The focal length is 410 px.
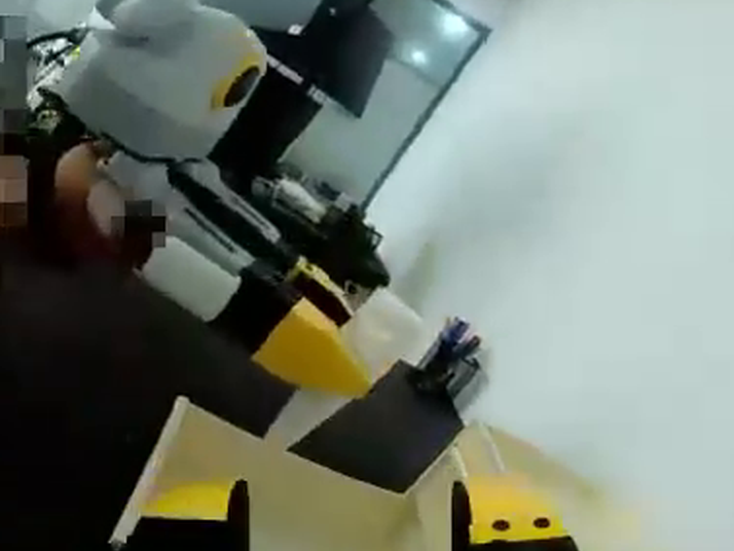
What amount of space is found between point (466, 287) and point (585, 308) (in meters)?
0.39

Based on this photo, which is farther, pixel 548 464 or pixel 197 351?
pixel 197 351

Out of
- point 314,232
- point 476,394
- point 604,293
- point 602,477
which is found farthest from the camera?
point 314,232

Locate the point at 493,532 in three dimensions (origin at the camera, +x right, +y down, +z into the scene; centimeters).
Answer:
(2.9, 5.7, 7.6)

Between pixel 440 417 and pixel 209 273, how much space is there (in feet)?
1.92

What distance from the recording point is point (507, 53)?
1.70 m

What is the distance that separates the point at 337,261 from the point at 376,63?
69.7 centimetres

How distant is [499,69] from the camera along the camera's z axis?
167.3cm

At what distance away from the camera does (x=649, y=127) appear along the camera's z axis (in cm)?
59.3

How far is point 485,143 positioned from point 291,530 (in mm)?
1352

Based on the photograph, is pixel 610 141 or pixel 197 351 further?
pixel 610 141

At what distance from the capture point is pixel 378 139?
97.64 inches

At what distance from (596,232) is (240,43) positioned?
64.6 centimetres

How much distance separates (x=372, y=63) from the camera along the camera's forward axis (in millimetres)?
1252

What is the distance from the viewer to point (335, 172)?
8.318 ft

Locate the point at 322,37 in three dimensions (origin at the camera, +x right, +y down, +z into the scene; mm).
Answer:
(-121, -673, 1025)

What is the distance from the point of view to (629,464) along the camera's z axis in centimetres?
34.3

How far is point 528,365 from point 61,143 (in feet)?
2.08

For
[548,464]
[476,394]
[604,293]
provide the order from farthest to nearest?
[476,394] → [604,293] → [548,464]

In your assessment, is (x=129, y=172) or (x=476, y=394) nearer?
(x=129, y=172)

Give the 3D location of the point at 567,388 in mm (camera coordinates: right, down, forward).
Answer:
(274, 151, 500)

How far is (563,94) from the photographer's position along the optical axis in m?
0.99

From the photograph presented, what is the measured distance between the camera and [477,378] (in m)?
0.70
